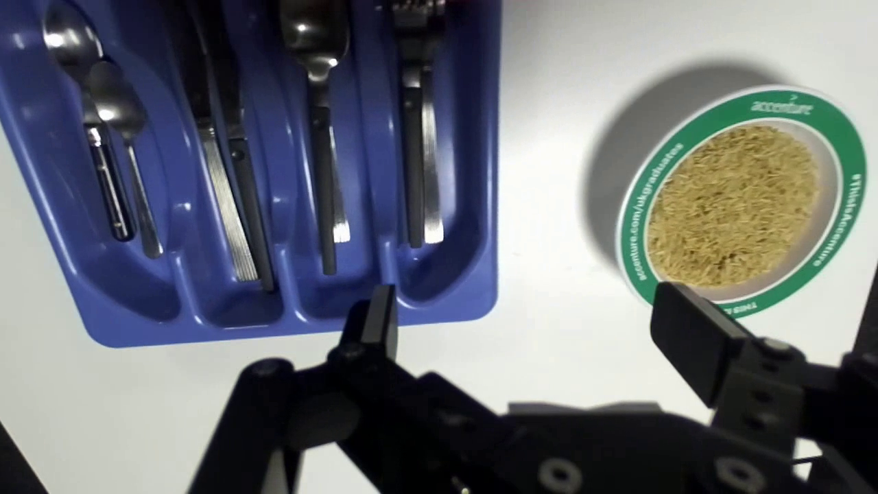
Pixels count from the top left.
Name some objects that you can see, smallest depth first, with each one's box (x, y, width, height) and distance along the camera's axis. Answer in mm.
1. metal spoon: [279, 0, 71, 274], 282 mm
2. metal spoon: [43, 2, 91, 240], 284 mm
3. table knife: [161, 0, 98, 281], 288 mm
4. metal fork: [385, 0, 61, 248], 294 mm
5. green and white bowl: [614, 86, 252, 231], 297 mm
6. metal spoon: [87, 61, 76, 198], 299 mm
7. brown rice: [648, 125, 170, 162], 322 mm
8. blue cutlery tray: [0, 0, 501, 347], 323 mm

